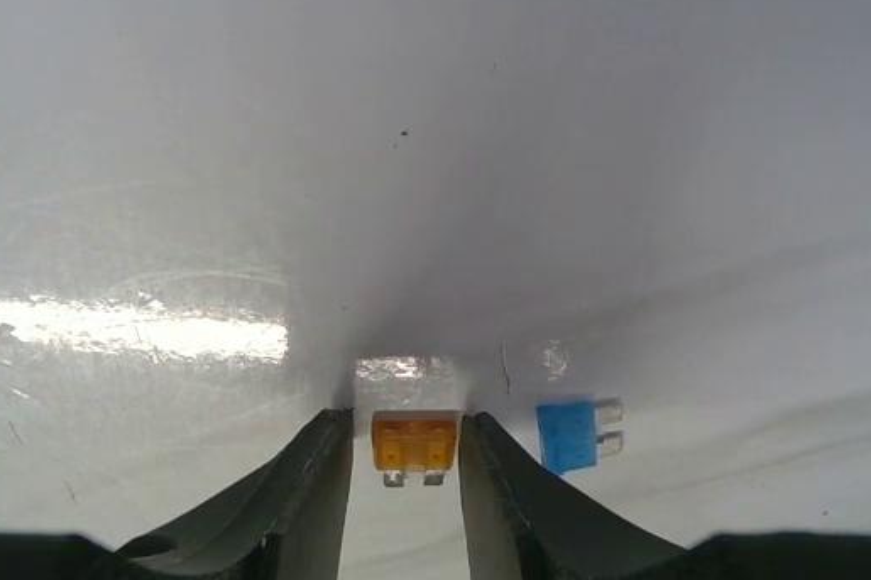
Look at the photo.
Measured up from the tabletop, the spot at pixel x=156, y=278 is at 0 millimetres.
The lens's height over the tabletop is 118 millimetres.
